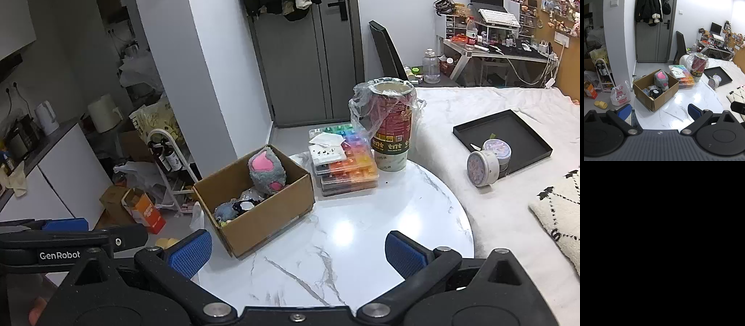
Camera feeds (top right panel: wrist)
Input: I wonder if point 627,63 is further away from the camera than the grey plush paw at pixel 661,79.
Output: yes
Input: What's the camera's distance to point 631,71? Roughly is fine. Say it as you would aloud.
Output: one hundred forty-one centimetres
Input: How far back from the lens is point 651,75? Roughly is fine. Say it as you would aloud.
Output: fifty-four centimetres
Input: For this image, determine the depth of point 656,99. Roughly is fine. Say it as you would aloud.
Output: forty centimetres
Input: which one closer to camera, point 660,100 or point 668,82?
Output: point 660,100
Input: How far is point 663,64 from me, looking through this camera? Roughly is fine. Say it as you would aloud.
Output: two hundred eighteen centimetres
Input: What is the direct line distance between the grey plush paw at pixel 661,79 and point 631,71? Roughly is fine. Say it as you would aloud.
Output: one hundred six centimetres
